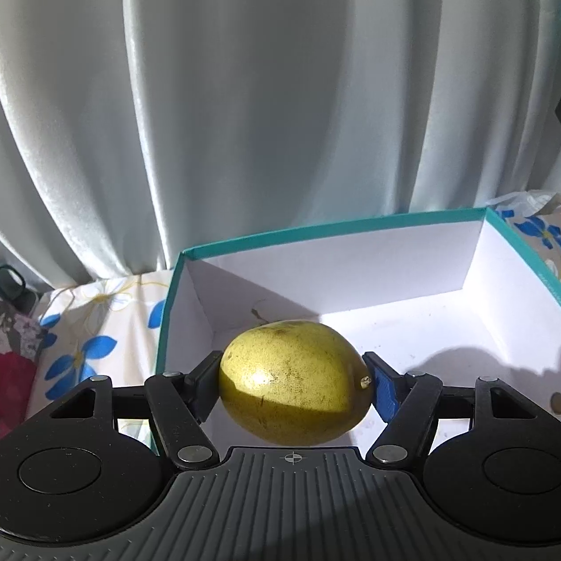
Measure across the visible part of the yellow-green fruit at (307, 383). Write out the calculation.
Real size: about 5.7 cm
Endpoints: (218, 383), (372, 383)
Apparent size = 372 - 218 = 154 px
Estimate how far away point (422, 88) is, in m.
0.330
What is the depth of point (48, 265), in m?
0.377
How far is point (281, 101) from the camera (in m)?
0.316
